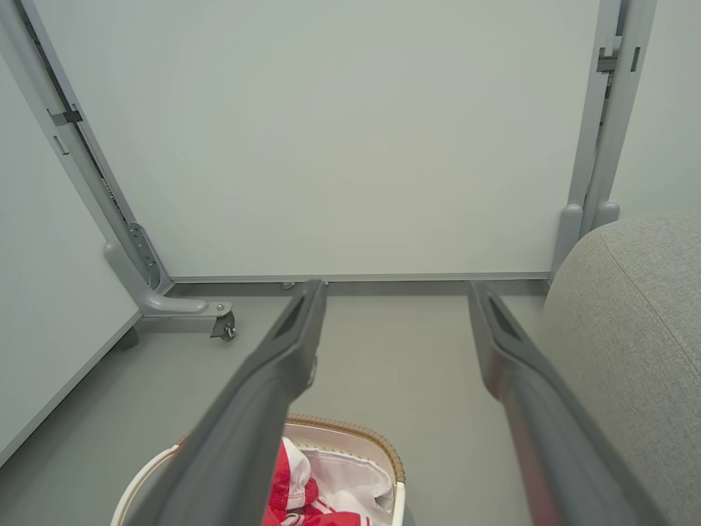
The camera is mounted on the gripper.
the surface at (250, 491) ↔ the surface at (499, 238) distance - 741 mm
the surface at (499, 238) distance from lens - 723 mm
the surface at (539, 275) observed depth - 749 mm
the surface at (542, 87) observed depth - 565 mm
